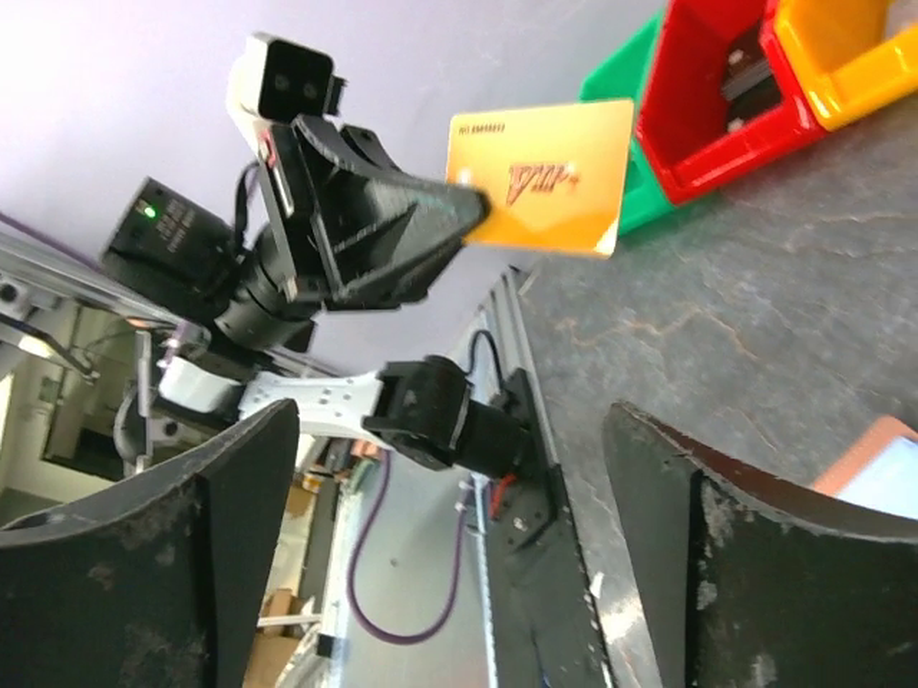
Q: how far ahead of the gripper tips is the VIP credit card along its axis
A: 105 millimeters.
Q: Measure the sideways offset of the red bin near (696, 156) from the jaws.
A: Right: 177 millimeters.
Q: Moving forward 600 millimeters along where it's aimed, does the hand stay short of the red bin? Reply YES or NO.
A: NO.
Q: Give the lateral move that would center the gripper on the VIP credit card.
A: Right: 39 millimeters.
